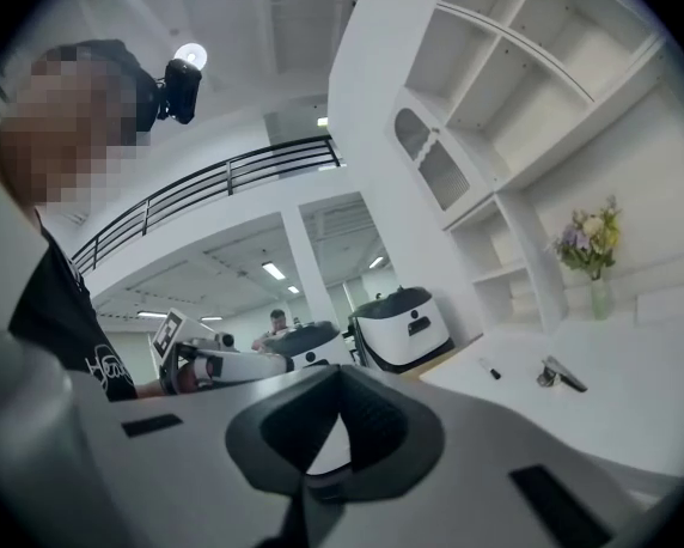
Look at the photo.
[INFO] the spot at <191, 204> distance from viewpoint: 196.8 centimeters.
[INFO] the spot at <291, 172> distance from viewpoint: 229.6 centimeters.
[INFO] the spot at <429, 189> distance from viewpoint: 72.0 centimeters.
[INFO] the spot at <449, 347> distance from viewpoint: 99.9 centimeters.
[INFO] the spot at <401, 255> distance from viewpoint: 167.0 centimeters.
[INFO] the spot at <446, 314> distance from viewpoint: 123.4 centimeters.
